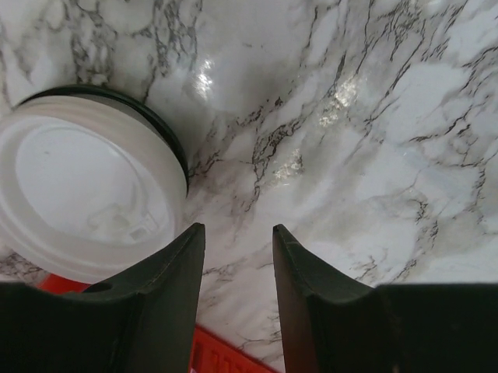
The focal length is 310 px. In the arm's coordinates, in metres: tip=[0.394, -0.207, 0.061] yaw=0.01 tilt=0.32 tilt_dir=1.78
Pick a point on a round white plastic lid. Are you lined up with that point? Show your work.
Round white plastic lid: at (94, 184)
Spot straight below the gripper: (244, 185)
Error right in the picture ≈ -0.068 m
Error up in the picture ≈ 0.021 m
Picture right, in the arm's axes = (cos(yaw), sin(yaw)) = (cos(0.01), sin(0.01)) = (1.000, 0.010)
Picture up, in the arm's axes = (-sin(yaw), cos(yaw)) = (-0.010, 1.000)
Move = error right · picture right + error up · picture up = -0.068 · (1.000, 0.010) + 0.021 · (-0.010, 1.000) = (-0.068, 0.020) m
New position = tip + move = (0.394, -0.207) + (-0.068, 0.020) = (0.326, -0.187) m
Length of the move = √((-0.068)² + 0.020²) = 0.071 m
Lined up (within 0.02 m)? 0.071 ≥ 0.02, so no
